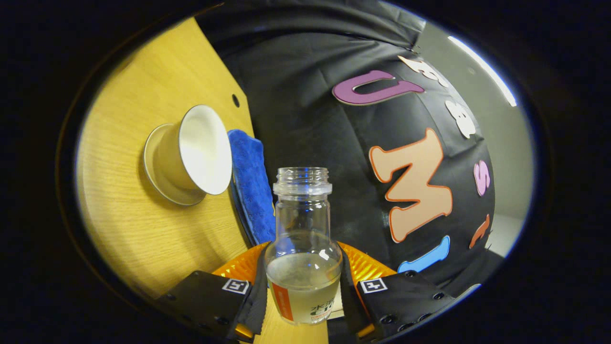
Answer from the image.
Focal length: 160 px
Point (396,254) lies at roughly 44.3 centimeters from the camera.
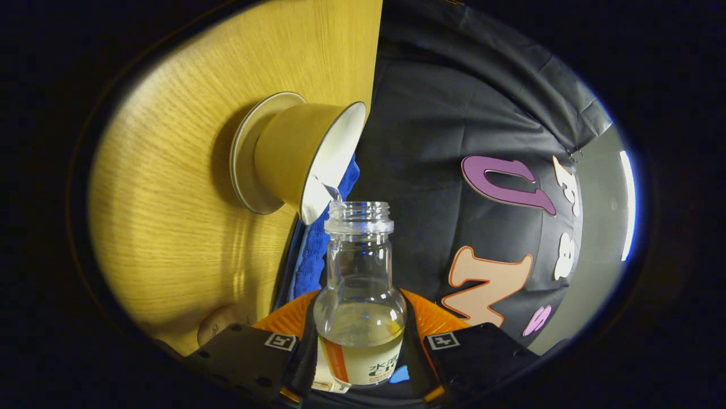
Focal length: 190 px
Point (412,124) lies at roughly 47.9 centimeters from the camera.
